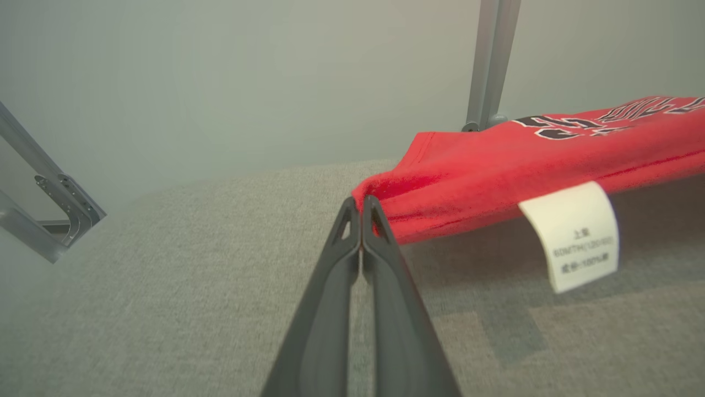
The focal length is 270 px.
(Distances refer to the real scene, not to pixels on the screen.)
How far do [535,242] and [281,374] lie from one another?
0.497 feet

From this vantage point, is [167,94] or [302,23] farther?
[167,94]

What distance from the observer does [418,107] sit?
22.20 inches

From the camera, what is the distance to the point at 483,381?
0.106 metres

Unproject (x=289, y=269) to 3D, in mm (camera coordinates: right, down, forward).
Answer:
(-35, 45, 153)

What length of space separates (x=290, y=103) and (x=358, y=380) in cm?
54.2

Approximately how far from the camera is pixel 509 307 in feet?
0.409

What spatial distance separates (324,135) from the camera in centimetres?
61.5

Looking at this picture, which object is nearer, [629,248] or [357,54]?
[629,248]

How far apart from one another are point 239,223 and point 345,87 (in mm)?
428

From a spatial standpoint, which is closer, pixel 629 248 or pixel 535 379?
pixel 535 379

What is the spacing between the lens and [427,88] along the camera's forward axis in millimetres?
535

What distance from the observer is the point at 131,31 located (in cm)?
47.6

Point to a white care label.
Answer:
(578, 236)

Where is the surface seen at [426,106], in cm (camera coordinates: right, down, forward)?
(15.6, -17.8, 56.2)

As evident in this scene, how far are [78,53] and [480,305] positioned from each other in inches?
30.87

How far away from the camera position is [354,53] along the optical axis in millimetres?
494

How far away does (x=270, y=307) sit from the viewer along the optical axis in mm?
138
